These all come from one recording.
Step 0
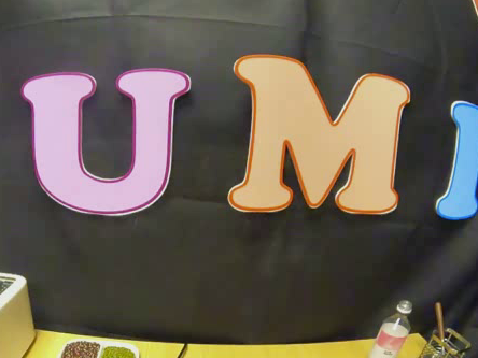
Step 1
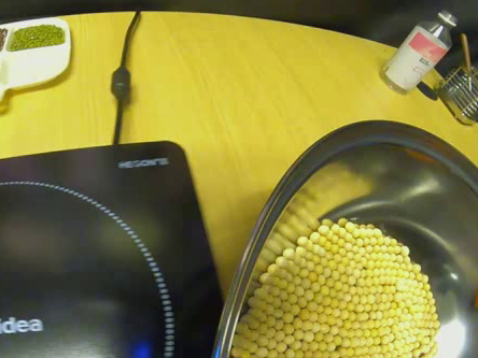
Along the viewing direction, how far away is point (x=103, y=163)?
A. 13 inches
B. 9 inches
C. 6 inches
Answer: B
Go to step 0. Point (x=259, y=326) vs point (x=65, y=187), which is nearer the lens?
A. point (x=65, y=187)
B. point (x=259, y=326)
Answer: A
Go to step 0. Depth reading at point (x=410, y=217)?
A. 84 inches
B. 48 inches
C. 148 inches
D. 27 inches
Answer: D
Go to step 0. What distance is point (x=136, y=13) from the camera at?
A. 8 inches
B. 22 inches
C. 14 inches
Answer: B
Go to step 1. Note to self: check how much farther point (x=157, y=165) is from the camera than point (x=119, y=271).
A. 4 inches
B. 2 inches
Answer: B
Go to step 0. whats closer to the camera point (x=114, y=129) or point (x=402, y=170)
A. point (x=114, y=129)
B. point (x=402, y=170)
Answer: A
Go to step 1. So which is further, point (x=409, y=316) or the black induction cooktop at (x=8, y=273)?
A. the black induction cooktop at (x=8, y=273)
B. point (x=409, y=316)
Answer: B
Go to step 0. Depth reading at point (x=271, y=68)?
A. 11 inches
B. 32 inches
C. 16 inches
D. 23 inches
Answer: D
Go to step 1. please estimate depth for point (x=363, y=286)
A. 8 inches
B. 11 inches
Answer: A
